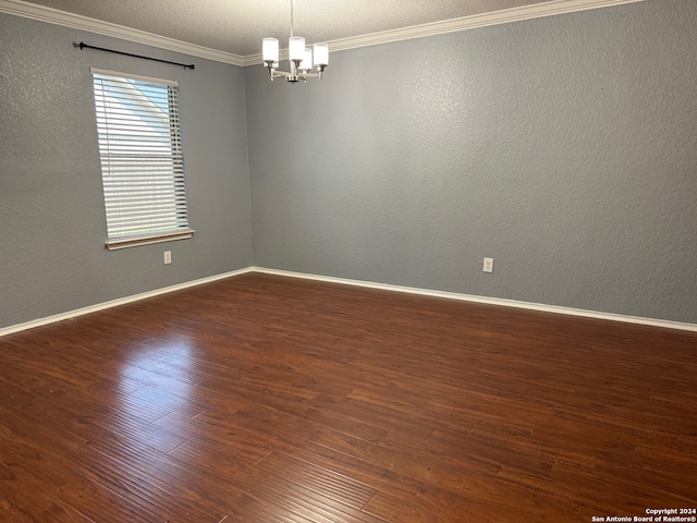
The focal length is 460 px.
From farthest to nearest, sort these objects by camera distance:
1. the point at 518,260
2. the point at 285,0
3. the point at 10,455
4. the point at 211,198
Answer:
the point at 211,198, the point at 518,260, the point at 285,0, the point at 10,455

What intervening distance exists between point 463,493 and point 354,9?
10.7ft

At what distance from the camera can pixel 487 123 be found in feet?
12.6

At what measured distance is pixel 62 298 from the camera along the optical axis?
3721 millimetres

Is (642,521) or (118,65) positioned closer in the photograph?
(642,521)

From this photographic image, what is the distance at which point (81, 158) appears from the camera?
3740 millimetres

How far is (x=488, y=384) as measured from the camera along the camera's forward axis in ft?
8.29

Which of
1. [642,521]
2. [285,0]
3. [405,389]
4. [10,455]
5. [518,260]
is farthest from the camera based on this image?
[518,260]

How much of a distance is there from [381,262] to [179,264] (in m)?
2.02

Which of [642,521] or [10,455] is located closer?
[642,521]

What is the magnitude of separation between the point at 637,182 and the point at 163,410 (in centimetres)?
346

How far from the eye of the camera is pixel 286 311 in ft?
12.8

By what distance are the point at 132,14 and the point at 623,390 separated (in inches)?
164

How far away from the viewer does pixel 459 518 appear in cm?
155

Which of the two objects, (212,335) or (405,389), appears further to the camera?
(212,335)

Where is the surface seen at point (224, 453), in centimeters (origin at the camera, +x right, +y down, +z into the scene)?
(-51, 80, 192)

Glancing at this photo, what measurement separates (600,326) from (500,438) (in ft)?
6.24

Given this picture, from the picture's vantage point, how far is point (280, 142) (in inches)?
196

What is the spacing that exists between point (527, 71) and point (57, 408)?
12.6 feet

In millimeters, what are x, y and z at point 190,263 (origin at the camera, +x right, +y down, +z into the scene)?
(-1621, 17, 4746)

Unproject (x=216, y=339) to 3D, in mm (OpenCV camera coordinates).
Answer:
(-931, 548, 3264)

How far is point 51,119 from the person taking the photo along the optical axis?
3533mm

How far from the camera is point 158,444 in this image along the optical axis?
2.00 metres
